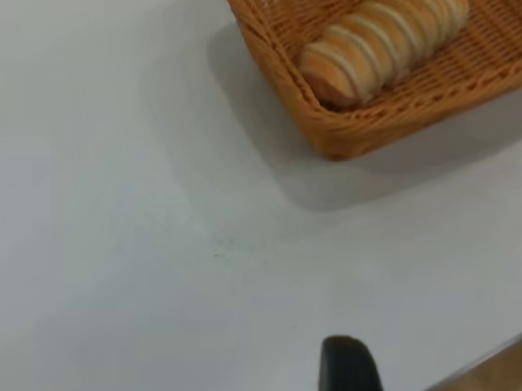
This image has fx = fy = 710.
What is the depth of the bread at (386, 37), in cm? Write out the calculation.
Real size ≈ 6.1 cm
Endpoints: (362, 3), (409, 69)
Size in pixels = √((409 - 362)² + (69 - 3)²) = 81 px
Depth = focal length · real size / size in pixels = 710 · 6.1 / 81 = 53.5 cm
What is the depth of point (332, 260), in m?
0.494
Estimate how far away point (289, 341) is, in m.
0.465
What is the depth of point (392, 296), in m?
0.479
